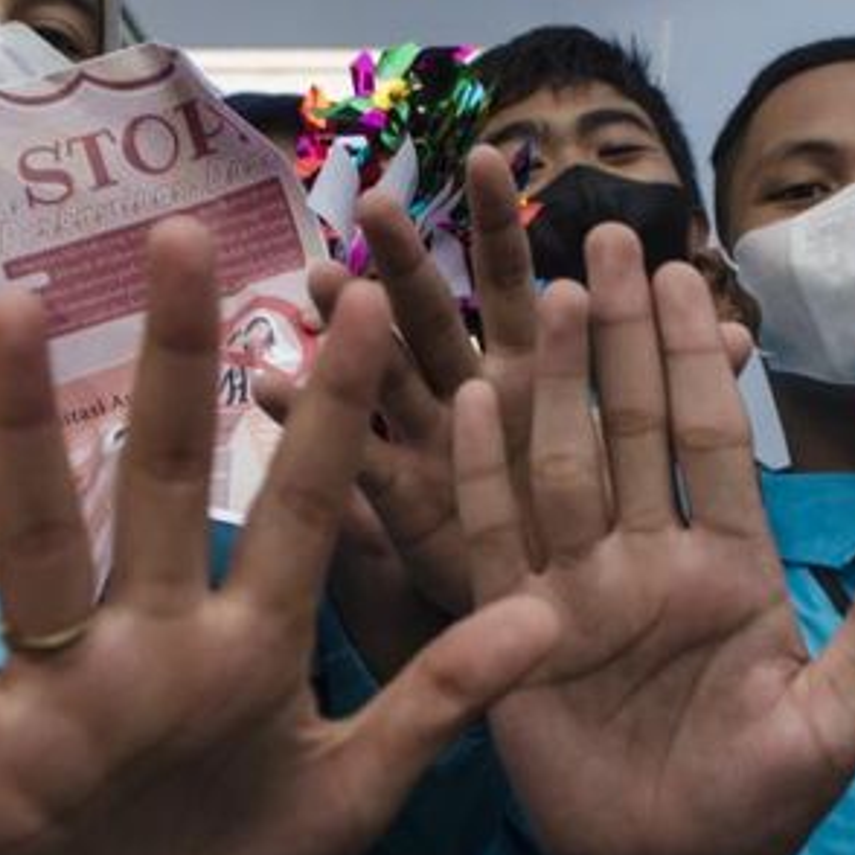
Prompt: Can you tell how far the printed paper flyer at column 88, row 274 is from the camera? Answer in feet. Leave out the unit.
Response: 3.9

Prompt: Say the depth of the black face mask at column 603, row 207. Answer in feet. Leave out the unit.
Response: 5.4

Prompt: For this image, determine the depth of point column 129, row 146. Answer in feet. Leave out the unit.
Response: 3.9

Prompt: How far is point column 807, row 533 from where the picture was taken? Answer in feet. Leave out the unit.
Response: 4.7

